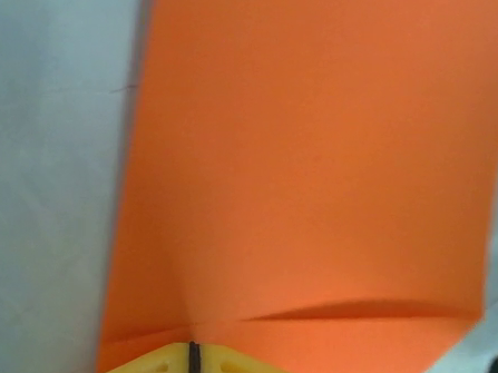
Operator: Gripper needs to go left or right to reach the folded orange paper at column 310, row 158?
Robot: right
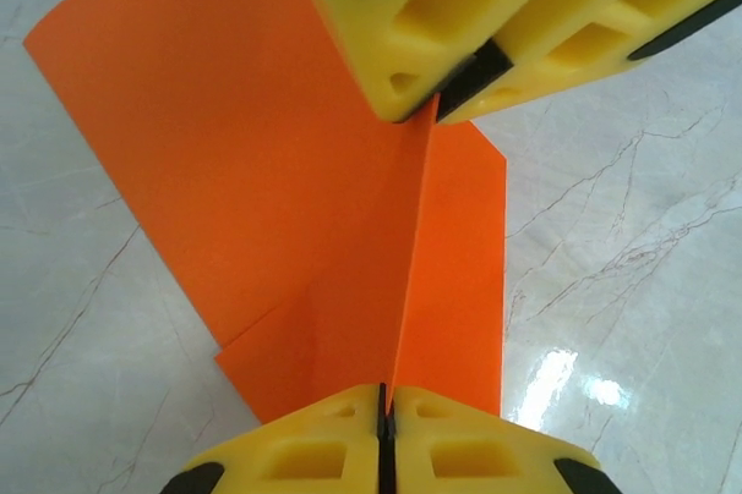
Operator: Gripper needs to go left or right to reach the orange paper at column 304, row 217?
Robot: left
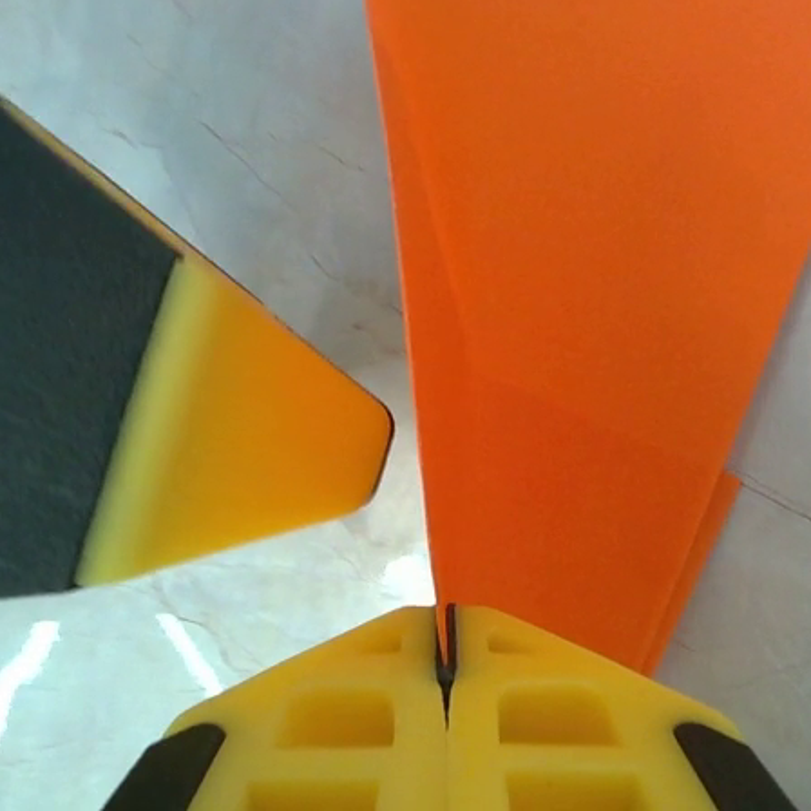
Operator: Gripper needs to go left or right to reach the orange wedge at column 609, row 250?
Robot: right
